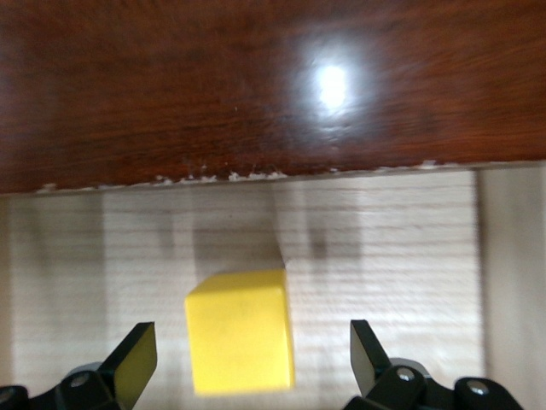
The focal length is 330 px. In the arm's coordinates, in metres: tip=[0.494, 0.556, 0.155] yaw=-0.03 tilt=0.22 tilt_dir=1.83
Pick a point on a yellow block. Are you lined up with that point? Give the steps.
Yellow block: at (241, 331)
Where the gripper would land: (253, 326)
Offset right in the picture ≈ -0.003 m
Offset up in the picture ≈ 0.003 m
Picture right, in the arm's axes = (cos(yaw), sin(yaw)) = (cos(-0.03), sin(-0.03)) = (1.000, -0.030)
Picture up, in the arm's axes = (-sin(yaw), cos(yaw)) = (0.030, 1.000)
Move = offset right × picture right + offset up × picture up = -0.003 × (1.000, -0.030) + 0.003 × (0.030, 1.000) = (-0.003, 0.003) m
Target = tip + move = (0.494, 0.556) + (-0.003, 0.003) = (0.491, 0.559) m
Distance to move = √((-0.003)² + 0.003²) = 0.004 m
Lined up (within 0.02 m)? 0.004 < 0.02, so yes
